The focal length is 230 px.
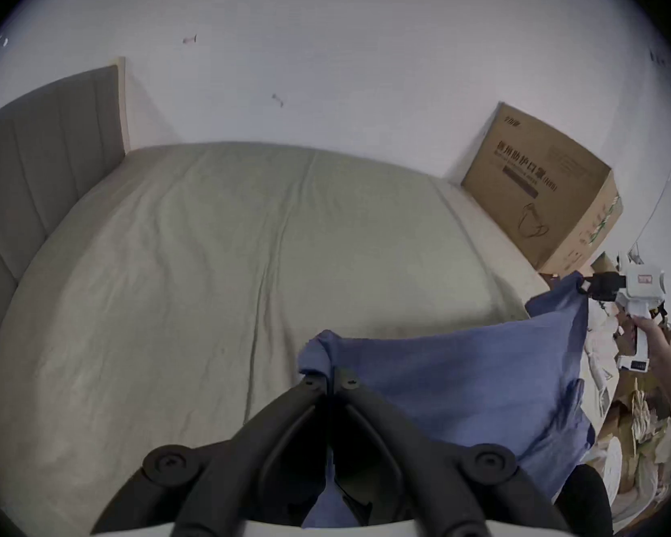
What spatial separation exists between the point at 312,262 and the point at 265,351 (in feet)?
0.55

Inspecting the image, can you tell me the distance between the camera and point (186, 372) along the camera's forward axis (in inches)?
8.14

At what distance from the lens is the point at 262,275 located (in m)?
0.33

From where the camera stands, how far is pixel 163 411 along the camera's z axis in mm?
169

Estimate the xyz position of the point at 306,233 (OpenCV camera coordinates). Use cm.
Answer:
(-5.3, -6.5, 42.1)

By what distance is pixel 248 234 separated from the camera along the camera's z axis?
38.3 cm

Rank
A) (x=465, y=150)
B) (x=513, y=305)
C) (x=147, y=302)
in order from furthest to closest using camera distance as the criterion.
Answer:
(x=465, y=150) > (x=513, y=305) > (x=147, y=302)

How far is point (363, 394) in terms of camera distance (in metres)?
0.08

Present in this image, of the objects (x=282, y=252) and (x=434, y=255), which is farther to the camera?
(x=434, y=255)

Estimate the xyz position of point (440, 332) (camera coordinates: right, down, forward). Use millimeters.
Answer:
(169, 101, 336)

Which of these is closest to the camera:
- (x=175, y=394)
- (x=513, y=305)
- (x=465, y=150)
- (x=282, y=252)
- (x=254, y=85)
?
(x=175, y=394)

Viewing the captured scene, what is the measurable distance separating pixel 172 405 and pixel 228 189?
0.45 m

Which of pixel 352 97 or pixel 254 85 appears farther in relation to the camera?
pixel 352 97

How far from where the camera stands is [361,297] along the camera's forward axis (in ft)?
1.14

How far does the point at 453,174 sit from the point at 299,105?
2.555ft

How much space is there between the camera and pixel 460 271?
46.9cm

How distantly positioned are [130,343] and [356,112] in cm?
90.6

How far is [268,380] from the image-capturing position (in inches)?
9.08

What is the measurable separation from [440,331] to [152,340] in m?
0.41

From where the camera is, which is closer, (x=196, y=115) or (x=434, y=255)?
(x=434, y=255)

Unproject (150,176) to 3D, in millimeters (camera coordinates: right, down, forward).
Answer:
(-495, -253, 454)

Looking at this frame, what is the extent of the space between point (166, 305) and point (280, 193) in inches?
13.70

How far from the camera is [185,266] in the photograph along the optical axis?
0.30 meters
